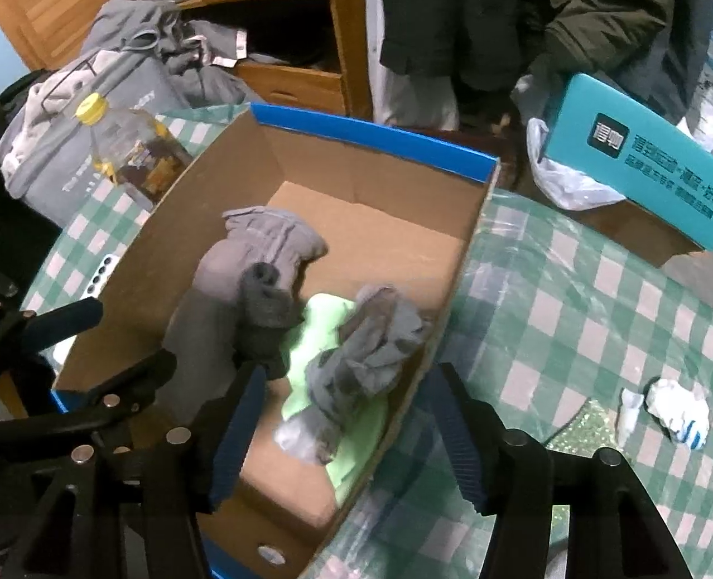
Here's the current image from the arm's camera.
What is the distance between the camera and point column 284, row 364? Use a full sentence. Seen from the camera, point column 284, row 364 lies at a depth of 28 cm.
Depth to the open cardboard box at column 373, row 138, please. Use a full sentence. The camera sees the open cardboard box at column 373, row 138 at a depth of 24 cm.
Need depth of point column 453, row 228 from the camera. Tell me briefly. The depth of point column 453, row 228 is 30 cm.
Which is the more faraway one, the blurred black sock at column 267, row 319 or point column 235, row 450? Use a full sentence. Comparing point column 235, row 450 and the blurred black sock at column 267, row 319, the more distant object is the blurred black sock at column 267, row 319.
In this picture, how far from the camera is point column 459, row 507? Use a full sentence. Seen from the camera, point column 459, row 507 lies at a depth of 22 cm.
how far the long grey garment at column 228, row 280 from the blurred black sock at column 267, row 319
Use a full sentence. distance from the long grey garment at column 228, row 280 to the blurred black sock at column 267, row 319 is roughly 5 cm
